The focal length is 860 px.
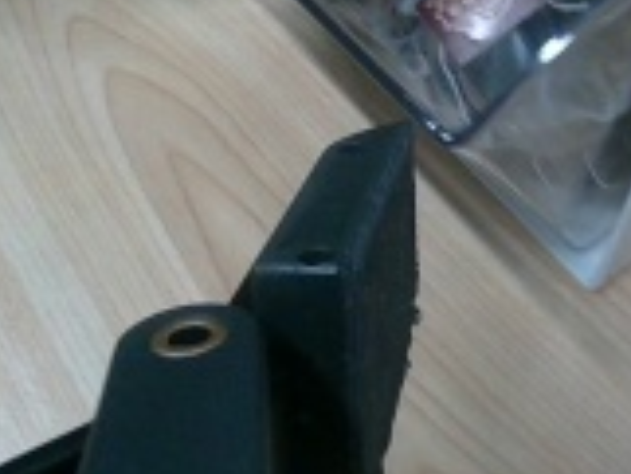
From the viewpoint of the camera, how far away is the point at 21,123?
254 millimetres

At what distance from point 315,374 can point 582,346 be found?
12.9 centimetres

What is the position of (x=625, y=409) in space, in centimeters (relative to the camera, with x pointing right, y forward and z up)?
(6.7, 18.1, -3.8)

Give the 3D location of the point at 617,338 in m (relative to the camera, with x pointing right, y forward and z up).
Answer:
(0.069, 0.190, -0.024)

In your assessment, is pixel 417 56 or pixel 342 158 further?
pixel 417 56

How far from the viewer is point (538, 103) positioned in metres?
0.146

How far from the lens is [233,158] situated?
237 mm

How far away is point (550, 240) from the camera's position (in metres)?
0.201

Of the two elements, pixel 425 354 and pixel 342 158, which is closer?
pixel 342 158

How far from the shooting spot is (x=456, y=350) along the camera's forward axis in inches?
7.69

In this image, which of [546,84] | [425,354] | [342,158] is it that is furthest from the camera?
[425,354]

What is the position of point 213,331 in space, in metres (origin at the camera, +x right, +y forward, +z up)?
(-0.008, 0.074, -0.008)

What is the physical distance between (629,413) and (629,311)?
25 millimetres

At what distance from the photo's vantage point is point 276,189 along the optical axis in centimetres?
22.9

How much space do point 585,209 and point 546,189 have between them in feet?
0.056

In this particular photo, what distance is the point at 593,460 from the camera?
17.6 cm

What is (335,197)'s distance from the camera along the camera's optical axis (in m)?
0.087

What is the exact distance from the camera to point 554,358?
190 mm

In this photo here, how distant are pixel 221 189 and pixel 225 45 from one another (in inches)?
2.17

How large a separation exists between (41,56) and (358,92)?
0.095 meters

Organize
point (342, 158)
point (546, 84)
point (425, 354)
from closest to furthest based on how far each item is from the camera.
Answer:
point (342, 158), point (546, 84), point (425, 354)

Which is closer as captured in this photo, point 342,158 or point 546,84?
point 342,158

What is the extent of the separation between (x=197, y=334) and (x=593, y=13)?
0.094 metres
